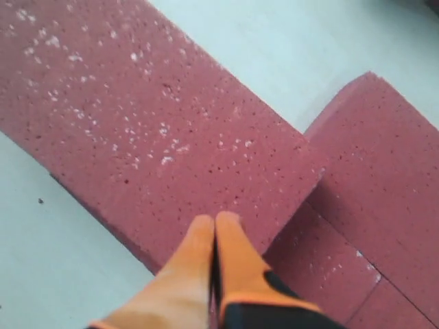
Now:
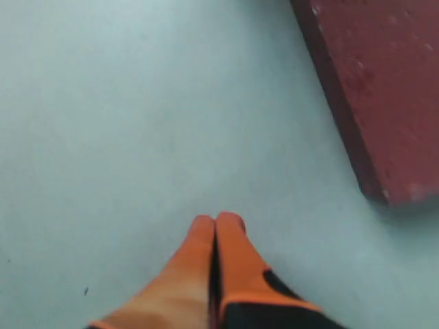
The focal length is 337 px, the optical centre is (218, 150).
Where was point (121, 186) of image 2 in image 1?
out of view
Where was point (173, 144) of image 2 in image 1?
out of view
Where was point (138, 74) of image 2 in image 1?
out of view
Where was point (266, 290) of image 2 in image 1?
on the gripper
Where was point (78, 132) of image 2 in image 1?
out of view
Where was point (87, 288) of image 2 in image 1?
out of view
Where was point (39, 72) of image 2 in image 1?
out of view
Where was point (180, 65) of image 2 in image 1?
out of view
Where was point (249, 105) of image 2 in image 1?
out of view
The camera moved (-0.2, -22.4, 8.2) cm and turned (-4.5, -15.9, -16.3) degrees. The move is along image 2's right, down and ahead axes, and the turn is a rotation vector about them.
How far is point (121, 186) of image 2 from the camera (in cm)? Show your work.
Same point in image 1: out of view, so can't triangulate
Estimated depth ≈ 24.1 cm
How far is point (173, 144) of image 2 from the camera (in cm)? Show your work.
Same point in image 1: out of view, so can't triangulate
Estimated depth ≈ 23.8 cm
